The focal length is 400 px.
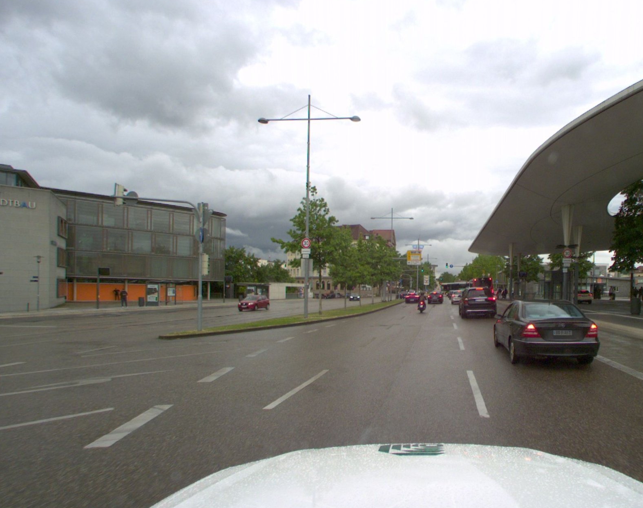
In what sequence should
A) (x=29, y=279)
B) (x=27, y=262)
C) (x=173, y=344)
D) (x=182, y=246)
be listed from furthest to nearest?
(x=182, y=246), (x=27, y=262), (x=29, y=279), (x=173, y=344)

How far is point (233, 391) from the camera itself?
6731mm

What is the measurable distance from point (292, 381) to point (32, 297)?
44.8m

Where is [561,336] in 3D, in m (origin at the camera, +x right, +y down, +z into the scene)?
(4.50, 1.50, 6.59)

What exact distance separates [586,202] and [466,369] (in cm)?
2310

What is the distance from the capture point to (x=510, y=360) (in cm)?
811

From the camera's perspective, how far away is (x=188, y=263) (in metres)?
64.4

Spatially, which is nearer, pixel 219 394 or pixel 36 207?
pixel 219 394

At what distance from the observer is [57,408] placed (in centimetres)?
623

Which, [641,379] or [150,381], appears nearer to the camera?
[641,379]

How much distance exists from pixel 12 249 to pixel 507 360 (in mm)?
47745

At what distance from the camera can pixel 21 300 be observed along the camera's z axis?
143ft

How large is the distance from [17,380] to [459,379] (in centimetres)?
837

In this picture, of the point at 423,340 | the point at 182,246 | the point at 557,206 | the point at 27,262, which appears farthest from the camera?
the point at 182,246

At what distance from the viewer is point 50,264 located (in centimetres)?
4542

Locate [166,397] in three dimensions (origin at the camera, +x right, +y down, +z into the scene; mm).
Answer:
(-2334, 2240, 6683)

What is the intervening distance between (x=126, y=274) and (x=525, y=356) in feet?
200

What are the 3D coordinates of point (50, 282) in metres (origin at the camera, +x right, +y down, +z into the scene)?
(-25.63, 3.09, 45.40)

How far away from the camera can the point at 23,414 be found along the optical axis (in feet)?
20.1

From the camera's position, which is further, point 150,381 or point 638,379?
point 150,381

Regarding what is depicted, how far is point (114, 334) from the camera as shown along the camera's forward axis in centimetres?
1854

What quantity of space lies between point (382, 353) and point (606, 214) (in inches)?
1138

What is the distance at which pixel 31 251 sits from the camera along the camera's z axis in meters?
44.2
